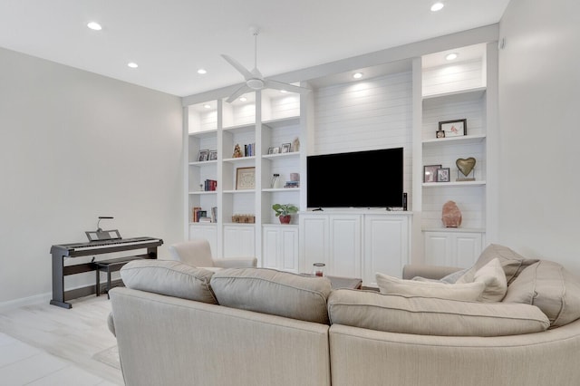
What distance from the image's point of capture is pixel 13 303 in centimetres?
378

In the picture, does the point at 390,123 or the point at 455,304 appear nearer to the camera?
the point at 455,304

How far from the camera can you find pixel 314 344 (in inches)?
47.4

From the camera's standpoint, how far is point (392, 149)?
4.05 metres

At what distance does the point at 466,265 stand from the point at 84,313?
4.40 meters

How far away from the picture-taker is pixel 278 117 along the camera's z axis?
539 cm

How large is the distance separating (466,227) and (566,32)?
2504 mm

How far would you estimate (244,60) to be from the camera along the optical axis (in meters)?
4.39

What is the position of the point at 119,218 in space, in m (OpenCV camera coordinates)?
(-2.67, 0.40, 4.93)

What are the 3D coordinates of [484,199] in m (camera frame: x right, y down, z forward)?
(2.35, 0.08, 3.81)

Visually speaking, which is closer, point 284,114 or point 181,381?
point 181,381

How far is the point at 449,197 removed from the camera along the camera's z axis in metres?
4.07

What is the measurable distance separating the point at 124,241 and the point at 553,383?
4667 mm

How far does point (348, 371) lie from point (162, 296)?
99 cm

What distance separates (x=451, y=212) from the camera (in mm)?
3908

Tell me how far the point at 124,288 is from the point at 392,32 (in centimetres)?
375

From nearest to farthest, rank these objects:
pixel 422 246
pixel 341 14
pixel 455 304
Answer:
1. pixel 455 304
2. pixel 341 14
3. pixel 422 246

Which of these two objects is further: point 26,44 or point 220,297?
point 26,44

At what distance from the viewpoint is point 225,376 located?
1409 mm

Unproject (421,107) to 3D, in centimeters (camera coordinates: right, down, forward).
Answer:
(166, -108, 397)

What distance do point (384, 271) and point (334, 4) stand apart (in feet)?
10.1

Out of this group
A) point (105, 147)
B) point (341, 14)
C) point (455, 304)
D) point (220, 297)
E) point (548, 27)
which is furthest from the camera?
point (105, 147)

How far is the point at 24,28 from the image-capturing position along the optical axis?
3439 millimetres
